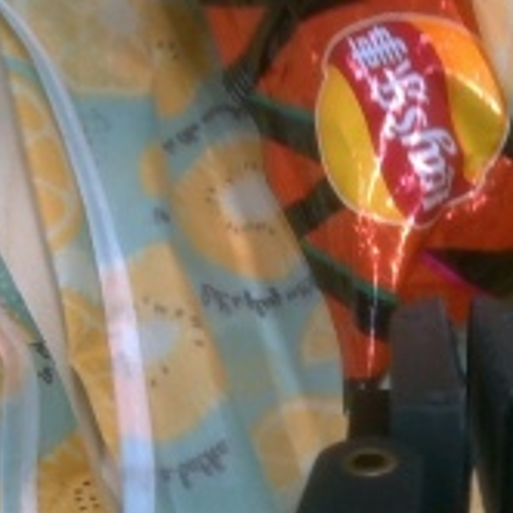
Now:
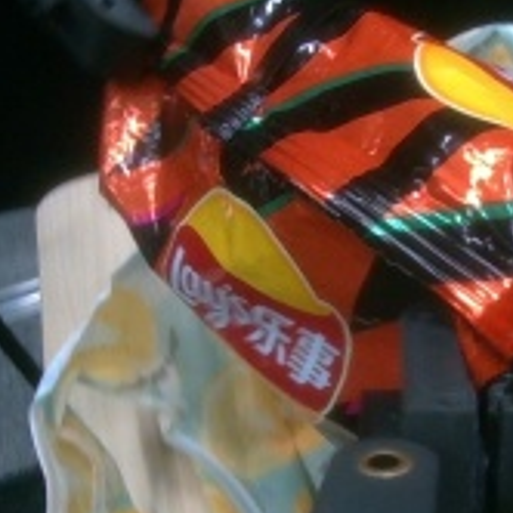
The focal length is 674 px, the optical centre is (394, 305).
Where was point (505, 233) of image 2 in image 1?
moved
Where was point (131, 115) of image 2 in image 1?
out of view
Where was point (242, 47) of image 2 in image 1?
out of view
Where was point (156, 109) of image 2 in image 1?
out of view
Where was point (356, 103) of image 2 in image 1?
out of view
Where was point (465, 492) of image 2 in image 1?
on the gripper
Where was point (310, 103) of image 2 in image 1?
out of view
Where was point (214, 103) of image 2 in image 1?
out of view
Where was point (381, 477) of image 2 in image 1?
on the gripper
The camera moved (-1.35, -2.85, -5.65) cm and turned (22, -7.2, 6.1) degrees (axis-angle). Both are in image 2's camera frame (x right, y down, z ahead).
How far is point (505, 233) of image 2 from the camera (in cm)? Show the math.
Same point in image 1: it moved, so can't triangulate
Depth by eye ≈ 9.8 cm
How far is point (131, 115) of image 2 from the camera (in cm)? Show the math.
Same point in image 1: out of view, so can't triangulate
Depth by eye ≈ 16.2 cm
